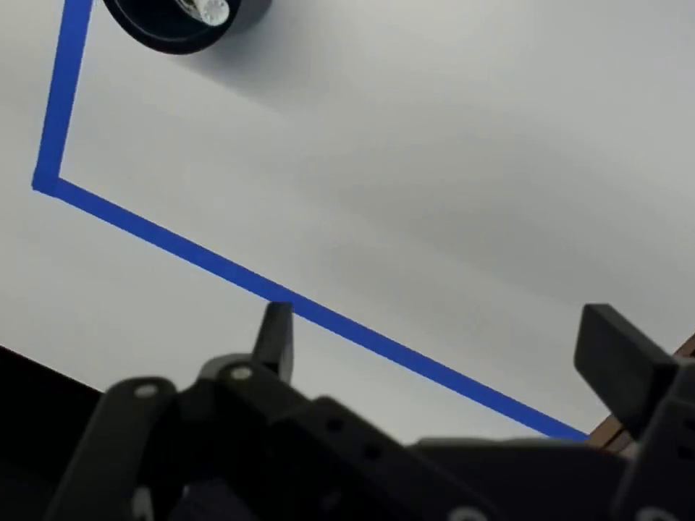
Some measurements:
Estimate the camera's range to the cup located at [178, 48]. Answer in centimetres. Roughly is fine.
36 centimetres
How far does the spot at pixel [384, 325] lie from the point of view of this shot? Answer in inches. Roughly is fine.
21 inches
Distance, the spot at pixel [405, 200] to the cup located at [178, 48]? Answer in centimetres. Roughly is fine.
22 centimetres
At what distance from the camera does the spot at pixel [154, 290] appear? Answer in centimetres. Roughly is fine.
56 centimetres
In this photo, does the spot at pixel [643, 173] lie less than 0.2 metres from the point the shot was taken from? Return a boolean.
false
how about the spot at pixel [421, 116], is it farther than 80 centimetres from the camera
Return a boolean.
false
